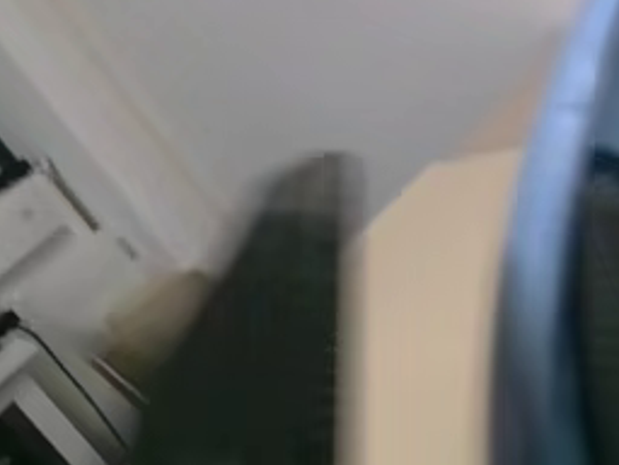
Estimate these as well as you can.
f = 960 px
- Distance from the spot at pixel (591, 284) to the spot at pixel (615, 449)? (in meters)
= 0.014
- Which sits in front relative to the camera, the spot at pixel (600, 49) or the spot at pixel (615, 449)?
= spot at pixel (615, 449)
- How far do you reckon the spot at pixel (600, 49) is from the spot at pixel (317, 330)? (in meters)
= 0.042
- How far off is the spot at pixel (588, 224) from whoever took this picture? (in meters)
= 0.081
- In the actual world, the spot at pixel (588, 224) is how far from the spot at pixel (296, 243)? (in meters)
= 0.025
